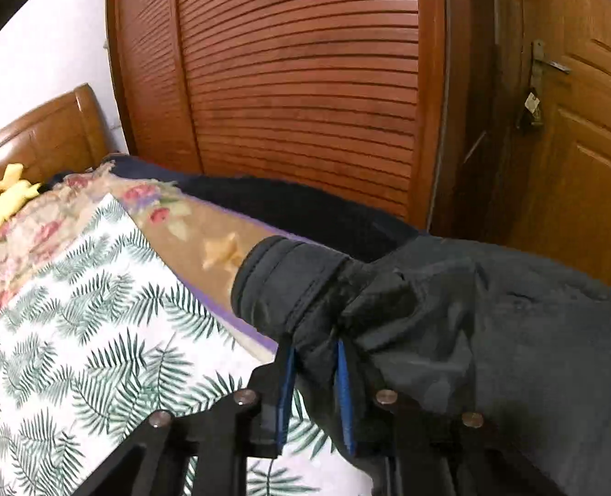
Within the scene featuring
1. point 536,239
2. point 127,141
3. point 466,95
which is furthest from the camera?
point 127,141

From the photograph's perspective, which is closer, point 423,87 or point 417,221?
point 423,87

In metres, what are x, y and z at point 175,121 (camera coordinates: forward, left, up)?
(0.827, 0.447, 0.440)

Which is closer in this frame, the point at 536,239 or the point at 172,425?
the point at 172,425

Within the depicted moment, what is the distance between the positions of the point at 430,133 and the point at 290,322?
0.373 meters

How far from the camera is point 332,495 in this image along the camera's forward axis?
0.562ft

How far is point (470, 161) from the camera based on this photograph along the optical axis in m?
0.492

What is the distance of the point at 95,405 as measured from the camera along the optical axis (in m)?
0.251

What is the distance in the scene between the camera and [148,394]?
0.888 ft

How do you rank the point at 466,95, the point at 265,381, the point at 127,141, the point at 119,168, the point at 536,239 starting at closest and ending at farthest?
the point at 265,381 → the point at 466,95 → the point at 536,239 → the point at 119,168 → the point at 127,141

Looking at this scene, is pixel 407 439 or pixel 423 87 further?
pixel 423 87

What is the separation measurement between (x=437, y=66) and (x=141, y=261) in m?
0.565

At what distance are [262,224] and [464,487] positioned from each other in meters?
0.432

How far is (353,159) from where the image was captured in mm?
489

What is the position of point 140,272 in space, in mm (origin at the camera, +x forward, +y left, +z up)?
(430, 288, -36)

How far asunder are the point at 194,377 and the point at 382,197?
41.5 cm

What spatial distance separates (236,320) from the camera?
34.3 centimetres

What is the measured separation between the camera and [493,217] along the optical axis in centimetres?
79.5

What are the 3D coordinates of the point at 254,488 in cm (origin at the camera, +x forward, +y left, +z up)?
(18.7, 5.2, -22.1)

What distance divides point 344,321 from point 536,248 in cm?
98.1

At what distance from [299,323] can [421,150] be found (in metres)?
0.375

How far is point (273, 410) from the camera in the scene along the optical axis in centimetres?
7.2

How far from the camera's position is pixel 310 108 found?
1.607ft
